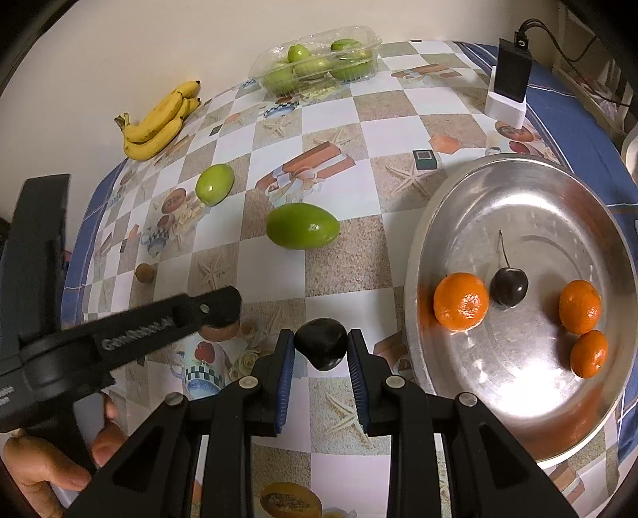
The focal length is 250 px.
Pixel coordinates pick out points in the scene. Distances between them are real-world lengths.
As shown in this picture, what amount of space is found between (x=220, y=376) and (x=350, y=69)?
384 millimetres

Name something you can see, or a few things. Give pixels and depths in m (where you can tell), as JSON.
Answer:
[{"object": "steel plate", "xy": [530, 191]}, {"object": "black charger", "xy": [512, 75]}, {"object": "stemmed cherry", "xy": [508, 286], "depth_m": 0.126}]

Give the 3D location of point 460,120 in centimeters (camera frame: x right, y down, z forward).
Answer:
(15.4, -16.6, 19.2)

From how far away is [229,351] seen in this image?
0.194 metres

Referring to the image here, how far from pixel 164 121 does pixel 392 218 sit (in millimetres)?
464

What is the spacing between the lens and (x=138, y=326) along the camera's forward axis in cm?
7.0

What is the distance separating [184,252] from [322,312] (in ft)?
0.593

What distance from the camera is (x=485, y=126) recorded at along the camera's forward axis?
0.593 feet

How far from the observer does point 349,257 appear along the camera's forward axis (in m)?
0.187

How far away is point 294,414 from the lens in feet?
0.532

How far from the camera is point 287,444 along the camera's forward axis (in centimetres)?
15.5

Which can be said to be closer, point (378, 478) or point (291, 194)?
point (378, 478)

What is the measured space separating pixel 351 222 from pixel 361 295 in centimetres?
6.1

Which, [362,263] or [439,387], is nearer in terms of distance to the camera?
[439,387]

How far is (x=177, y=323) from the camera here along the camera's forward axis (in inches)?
3.45

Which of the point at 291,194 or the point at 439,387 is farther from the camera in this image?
the point at 291,194

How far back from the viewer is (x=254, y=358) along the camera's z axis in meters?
0.185

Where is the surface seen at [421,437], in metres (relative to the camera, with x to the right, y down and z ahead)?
(0.028, 0.044, 0.050)
